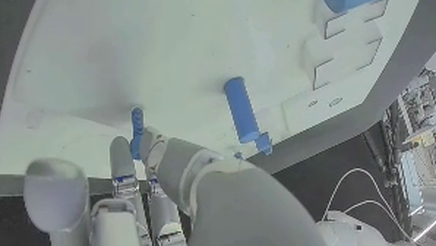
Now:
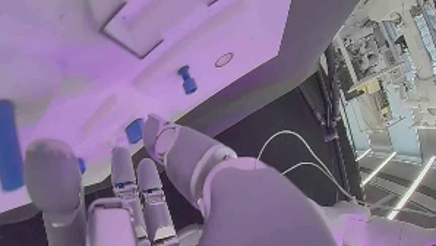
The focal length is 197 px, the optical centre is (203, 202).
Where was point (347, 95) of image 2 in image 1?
[402, 147]
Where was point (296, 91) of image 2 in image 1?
[361, 137]
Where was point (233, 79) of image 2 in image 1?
[328, 118]
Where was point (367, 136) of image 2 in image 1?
[420, 193]
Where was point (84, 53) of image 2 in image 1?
[280, 71]
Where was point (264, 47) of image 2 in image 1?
[357, 96]
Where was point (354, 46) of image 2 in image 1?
[410, 95]
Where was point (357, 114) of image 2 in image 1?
[411, 168]
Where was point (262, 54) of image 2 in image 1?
[353, 101]
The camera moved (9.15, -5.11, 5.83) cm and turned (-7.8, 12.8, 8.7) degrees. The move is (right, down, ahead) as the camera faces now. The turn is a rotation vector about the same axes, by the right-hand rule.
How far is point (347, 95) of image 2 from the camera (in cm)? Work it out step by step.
Same point in image 1: (402, 147)
Lens distortion: too large to triangulate
Depth by eye ≈ 248.2 cm
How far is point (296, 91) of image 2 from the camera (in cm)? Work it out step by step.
Same point in image 1: (361, 137)
Lens distortion: too large to triangulate
Depth by eye ≈ 64.1 cm
